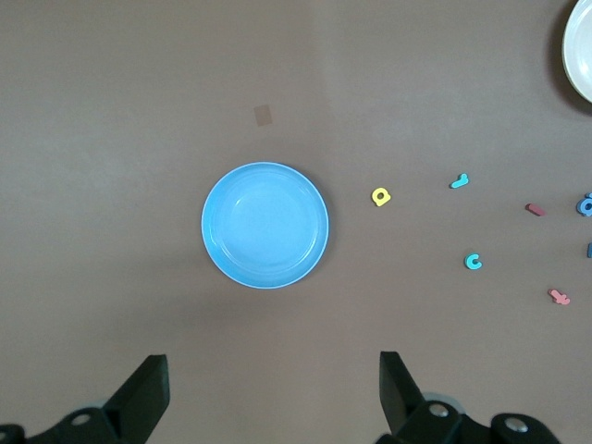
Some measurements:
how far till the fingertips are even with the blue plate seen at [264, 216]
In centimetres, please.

40.8

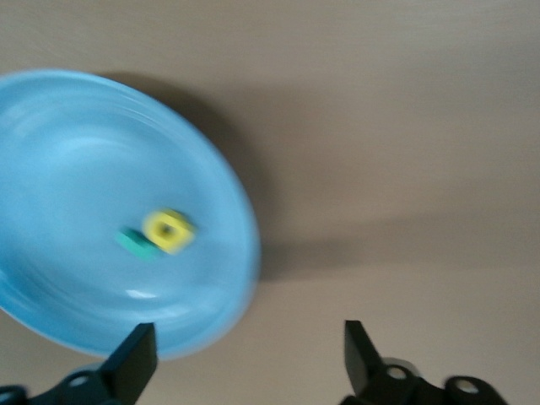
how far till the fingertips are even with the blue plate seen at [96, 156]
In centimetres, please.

4.4

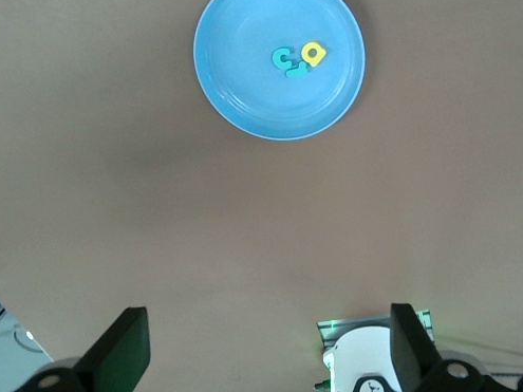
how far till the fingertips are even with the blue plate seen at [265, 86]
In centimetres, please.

34.9

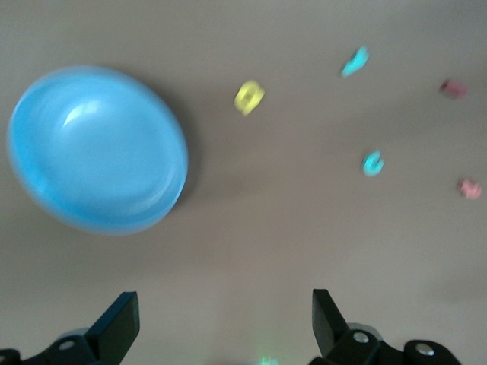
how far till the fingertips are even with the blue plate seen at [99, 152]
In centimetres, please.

20.1

